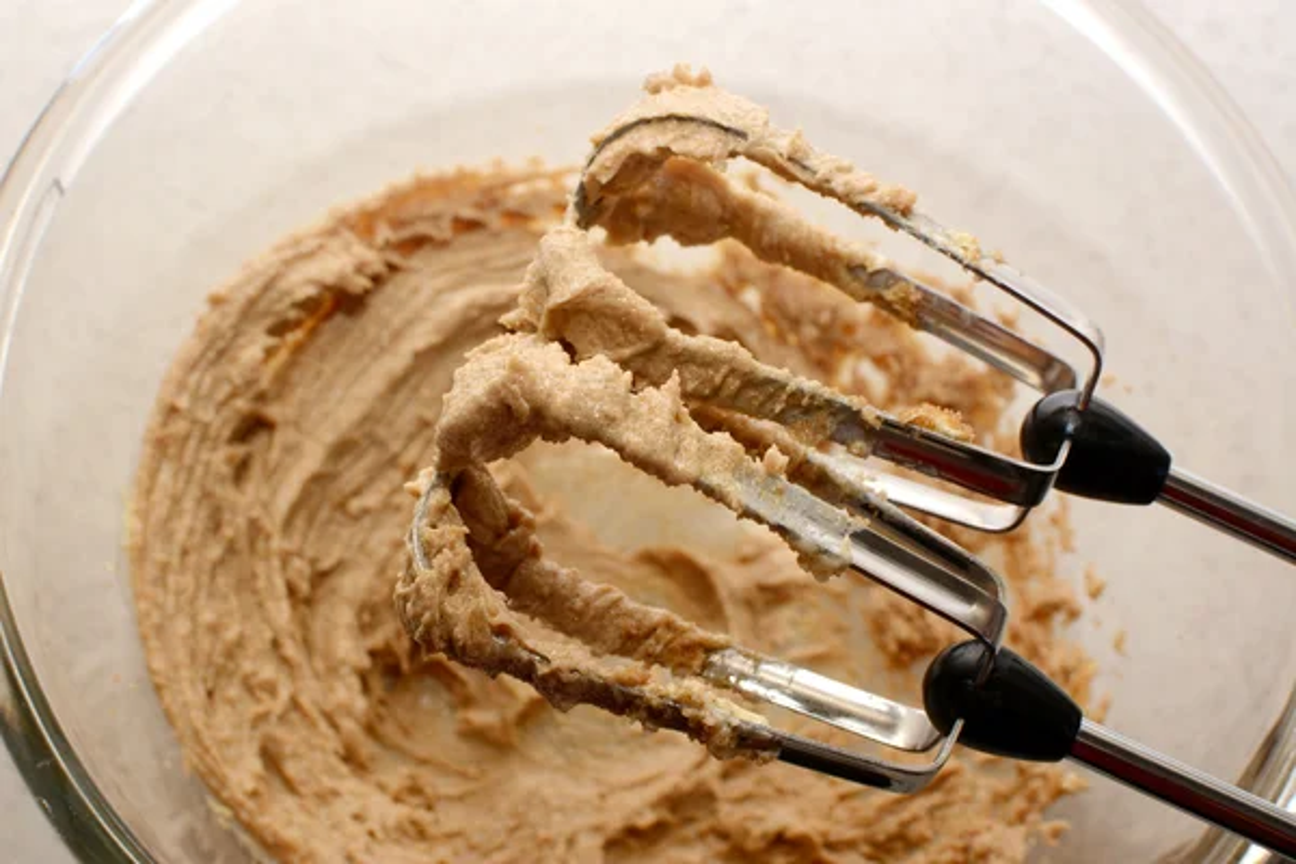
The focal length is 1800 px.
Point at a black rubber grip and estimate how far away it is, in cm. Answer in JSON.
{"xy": [1001, 705], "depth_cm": 25.5}
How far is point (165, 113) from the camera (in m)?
0.320
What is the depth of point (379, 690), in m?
0.331
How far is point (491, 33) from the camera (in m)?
0.334
